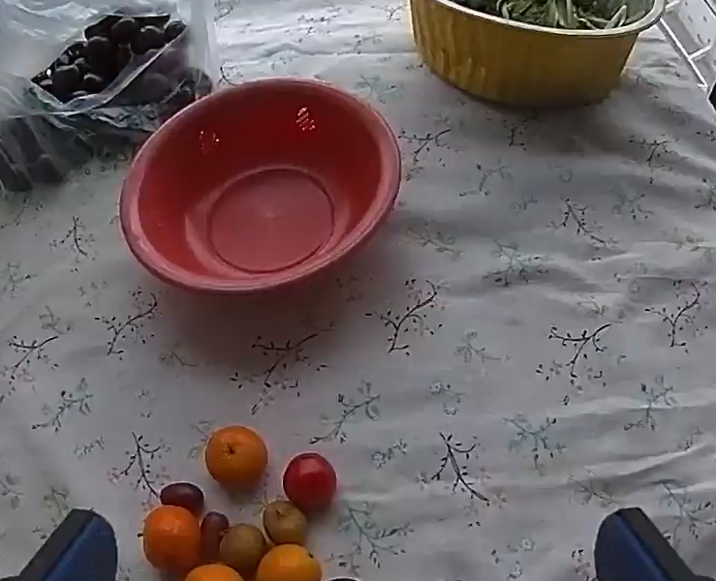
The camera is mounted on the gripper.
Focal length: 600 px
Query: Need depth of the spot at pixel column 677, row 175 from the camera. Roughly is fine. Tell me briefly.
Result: It's 45 cm away.
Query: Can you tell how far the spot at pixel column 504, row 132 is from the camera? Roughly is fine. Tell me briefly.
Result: I'd say 48 cm.
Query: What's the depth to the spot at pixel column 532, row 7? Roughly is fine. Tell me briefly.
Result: Estimated at 48 cm.
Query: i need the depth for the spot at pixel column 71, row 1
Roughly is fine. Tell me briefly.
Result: It's about 45 cm away.
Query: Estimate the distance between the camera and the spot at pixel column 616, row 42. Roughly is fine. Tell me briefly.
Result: About 42 cm.
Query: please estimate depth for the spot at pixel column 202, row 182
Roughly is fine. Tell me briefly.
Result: Its depth is about 46 cm.
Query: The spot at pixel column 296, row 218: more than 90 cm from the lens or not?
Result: Nope.
